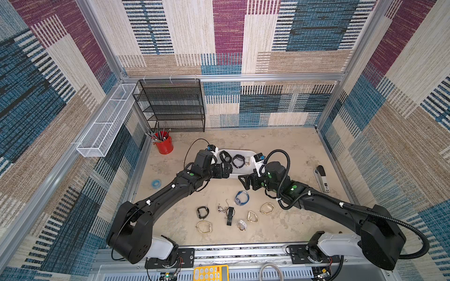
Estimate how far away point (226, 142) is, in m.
1.159
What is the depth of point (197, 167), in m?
0.665
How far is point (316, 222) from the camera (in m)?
0.842
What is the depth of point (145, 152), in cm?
114.2
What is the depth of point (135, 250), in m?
0.416
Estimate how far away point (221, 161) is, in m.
0.998
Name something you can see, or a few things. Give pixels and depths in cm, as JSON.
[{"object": "small silver face watch", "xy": [242, 226], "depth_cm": 79.2}, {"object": "black leather strap watch", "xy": [230, 212], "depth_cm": 86.9}, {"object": "silver chain pocket watch", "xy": [220, 209], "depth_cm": 87.7}, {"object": "translucent blue plastic watch", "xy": [242, 198], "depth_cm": 92.0}, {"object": "pens in red cup", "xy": [160, 138], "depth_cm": 107.0}, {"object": "yellow button control pad", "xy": [223, 270], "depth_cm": 71.0}]
